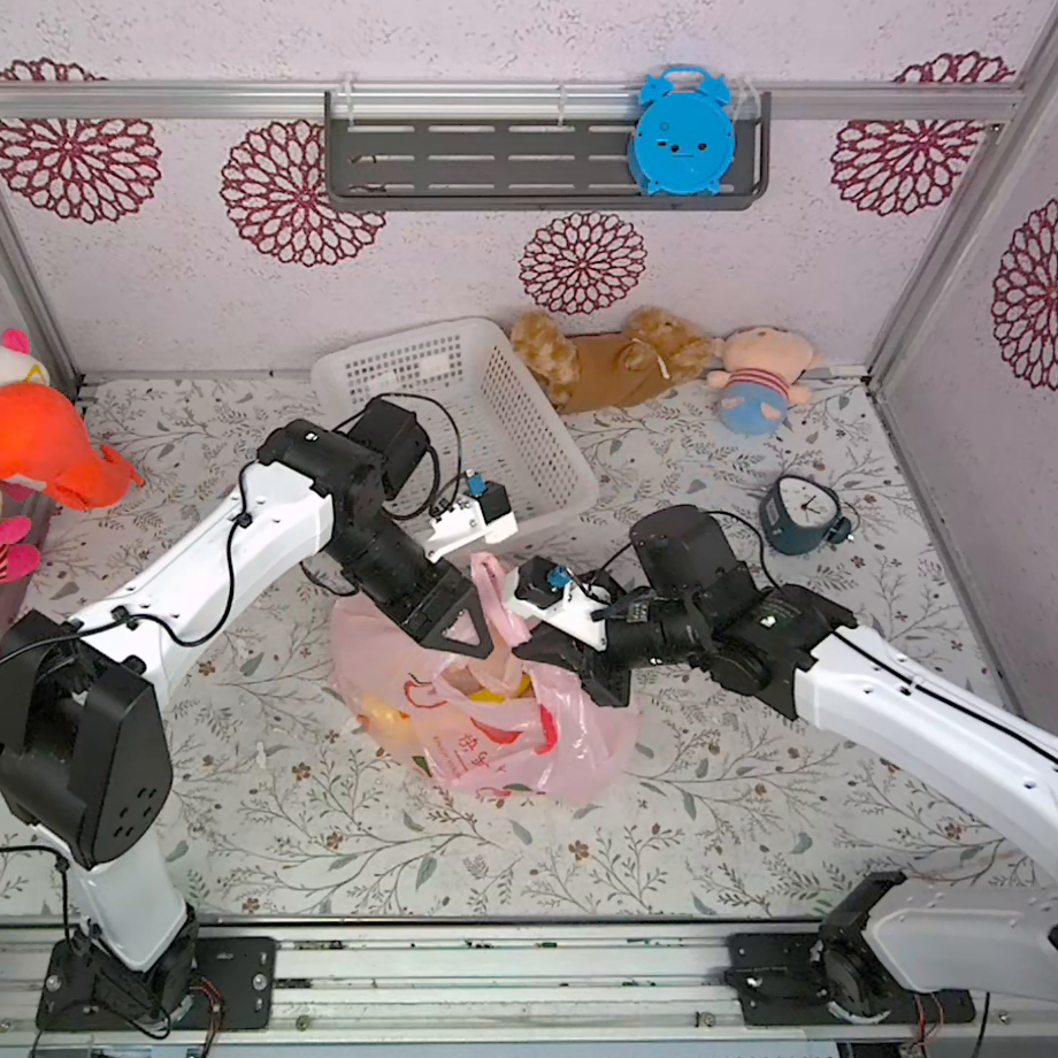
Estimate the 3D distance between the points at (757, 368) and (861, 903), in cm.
68.7
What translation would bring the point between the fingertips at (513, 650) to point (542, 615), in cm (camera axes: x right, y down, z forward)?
1.4, -4.9, -9.7
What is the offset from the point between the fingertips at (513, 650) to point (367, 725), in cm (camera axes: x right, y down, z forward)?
-14.2, 10.6, 12.3
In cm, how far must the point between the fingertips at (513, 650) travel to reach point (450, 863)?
22.6
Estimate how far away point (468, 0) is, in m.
0.883
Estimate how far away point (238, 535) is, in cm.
54.0
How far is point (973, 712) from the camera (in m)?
0.498
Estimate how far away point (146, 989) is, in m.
0.642
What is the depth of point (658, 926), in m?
0.794
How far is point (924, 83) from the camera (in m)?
0.954
